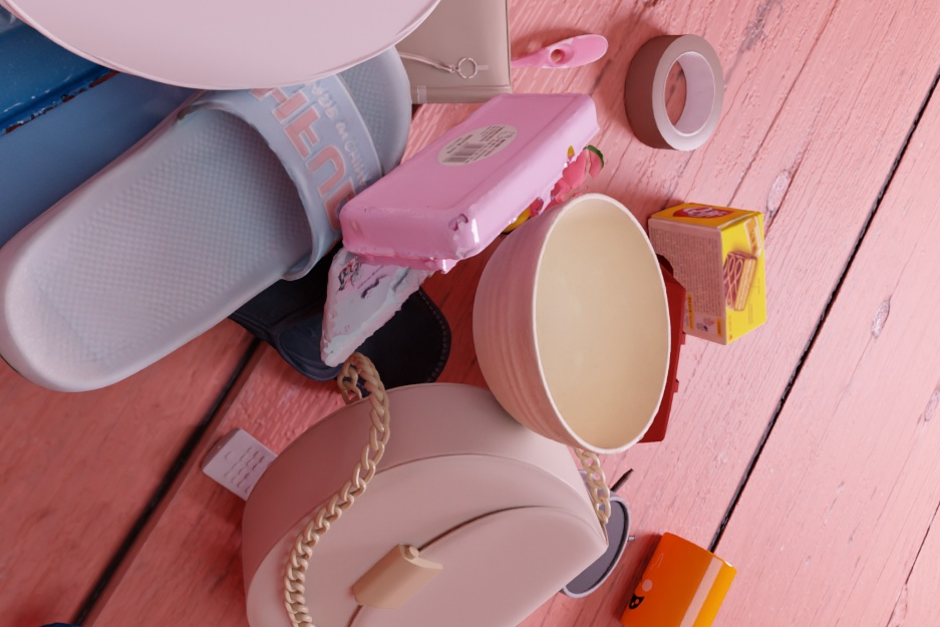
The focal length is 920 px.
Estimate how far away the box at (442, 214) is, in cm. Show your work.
Opposite edges: (325, 305), (594, 102)
Real size ~ 19.2 cm
Apparent size = sqrt((594 - 325)**2 + (305 - 102)**2) = 337 px
Depth = focal length * real size / apparent size = 920 * 19.2 / 337 = 52.4 cm
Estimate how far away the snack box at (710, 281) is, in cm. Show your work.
Opposite edges: (709, 205), (709, 341)
Real size ~ 11.9 cm
Apparent size = 341 - 205 = 136 px
Depth = focal length * real size / apparent size = 920 * 11.9 / 136 = 80.5 cm
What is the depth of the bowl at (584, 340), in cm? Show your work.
Opposite edges: (584, 193), (585, 450)
Real size ~ 15.4 cm
Apparent size = sqrt((585 - 584)**2 + (450 - 193)**2) = 257 px
Depth = focal length * real size / apparent size = 920 * 15.4 / 257 = 55.1 cm
